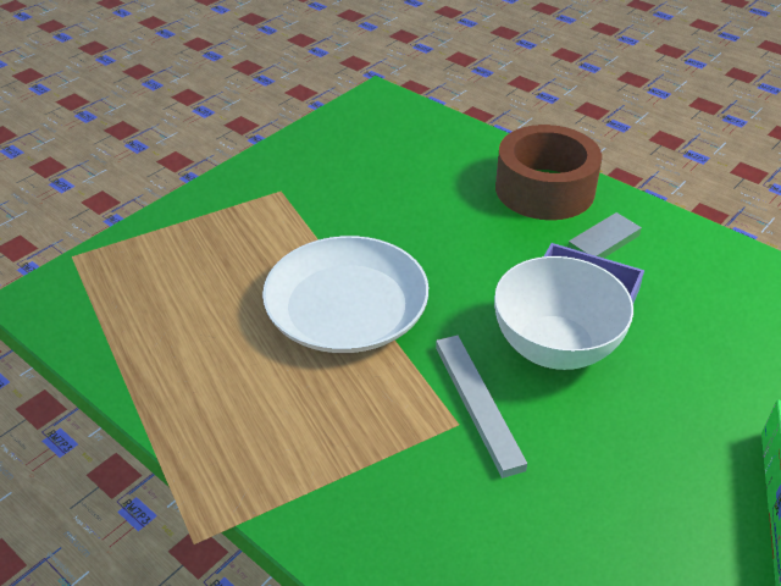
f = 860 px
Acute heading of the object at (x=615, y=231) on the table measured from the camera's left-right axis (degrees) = 39
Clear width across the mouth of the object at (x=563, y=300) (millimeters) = 112
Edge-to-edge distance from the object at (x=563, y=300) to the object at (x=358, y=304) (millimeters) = 63
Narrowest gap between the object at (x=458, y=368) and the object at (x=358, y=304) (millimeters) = 24
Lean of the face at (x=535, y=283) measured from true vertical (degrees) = 25
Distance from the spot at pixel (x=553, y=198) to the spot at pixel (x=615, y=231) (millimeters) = 70
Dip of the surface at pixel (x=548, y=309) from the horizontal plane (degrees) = 43
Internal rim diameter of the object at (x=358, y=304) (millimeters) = 145
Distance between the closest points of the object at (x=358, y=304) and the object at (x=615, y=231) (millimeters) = 156
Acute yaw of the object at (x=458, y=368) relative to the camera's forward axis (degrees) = 18
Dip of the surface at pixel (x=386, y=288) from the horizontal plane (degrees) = 0
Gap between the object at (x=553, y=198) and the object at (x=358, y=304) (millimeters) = 146
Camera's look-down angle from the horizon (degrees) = 43
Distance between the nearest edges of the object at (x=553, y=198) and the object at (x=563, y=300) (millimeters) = 120
